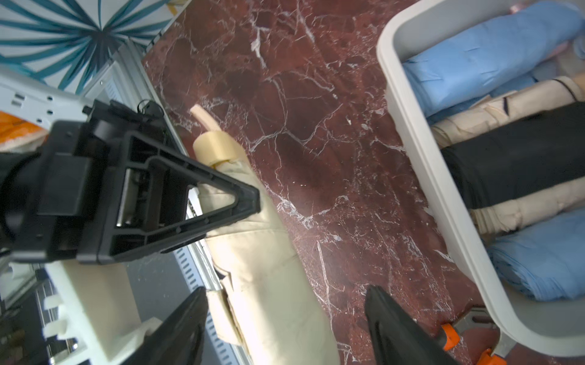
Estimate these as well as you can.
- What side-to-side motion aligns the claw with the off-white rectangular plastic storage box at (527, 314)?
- Right 201 millimeters.
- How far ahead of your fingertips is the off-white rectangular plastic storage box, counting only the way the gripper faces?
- 46 millimeters.
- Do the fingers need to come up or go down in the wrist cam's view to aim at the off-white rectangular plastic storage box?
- Down.
